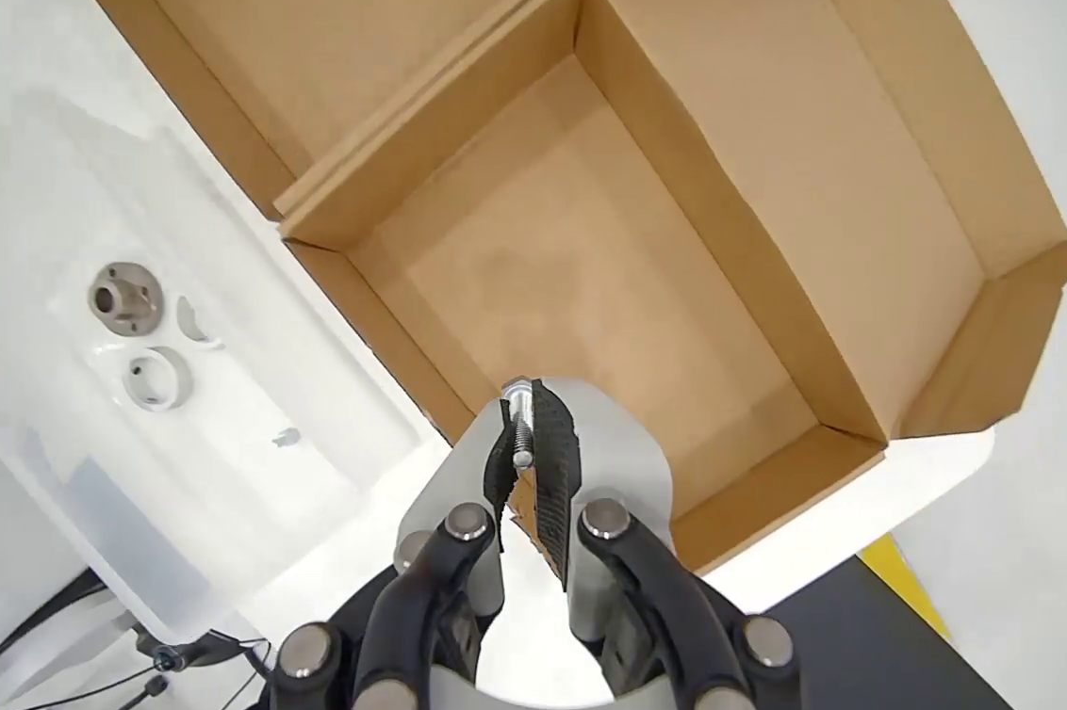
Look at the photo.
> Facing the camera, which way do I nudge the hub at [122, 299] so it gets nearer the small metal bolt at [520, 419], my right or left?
left
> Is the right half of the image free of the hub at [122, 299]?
yes
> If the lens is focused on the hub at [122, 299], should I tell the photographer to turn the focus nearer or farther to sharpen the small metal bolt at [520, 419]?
nearer
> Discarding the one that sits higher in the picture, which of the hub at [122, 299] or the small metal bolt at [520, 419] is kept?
the small metal bolt
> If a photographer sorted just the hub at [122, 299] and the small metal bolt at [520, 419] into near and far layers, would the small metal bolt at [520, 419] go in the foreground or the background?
the foreground
